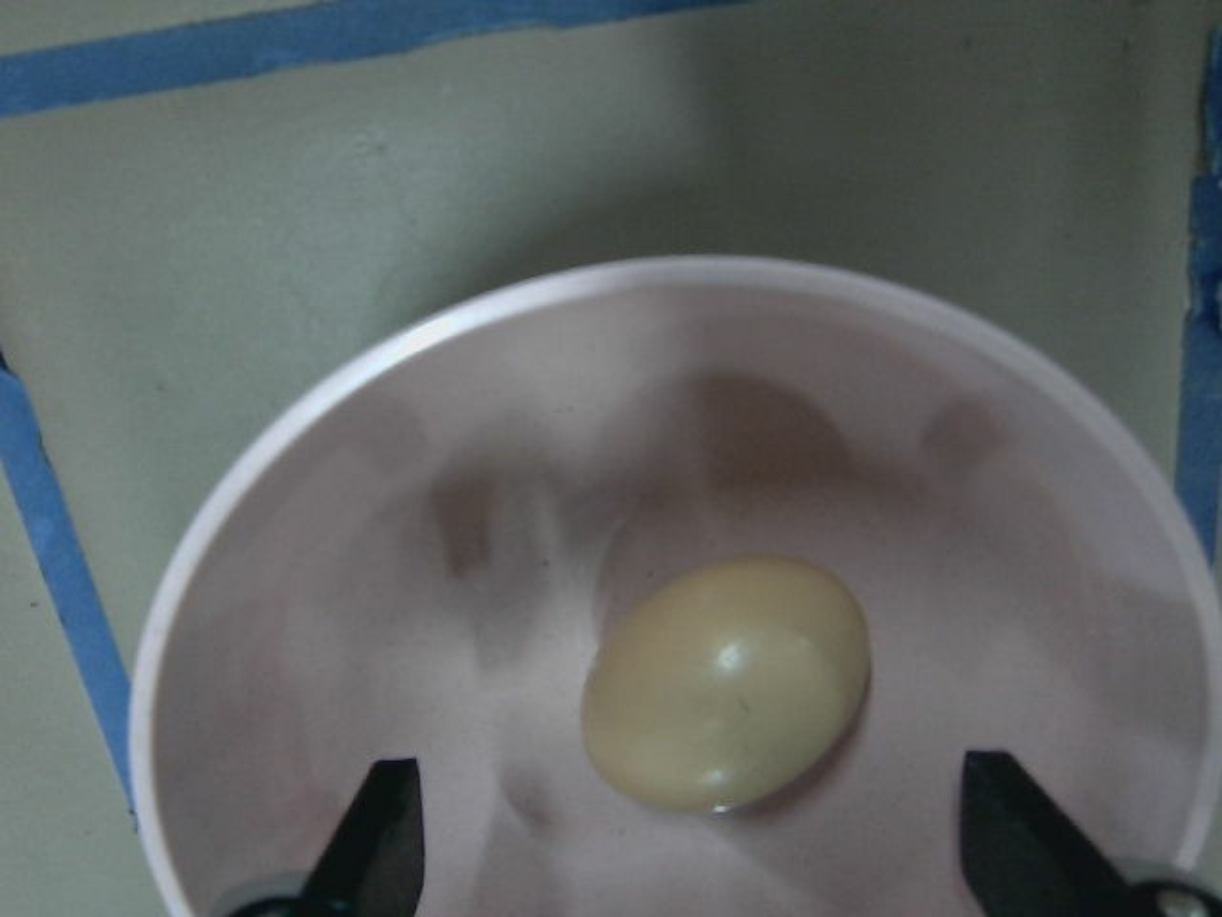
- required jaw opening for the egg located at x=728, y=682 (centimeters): 5.7
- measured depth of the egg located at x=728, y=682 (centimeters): 15.6
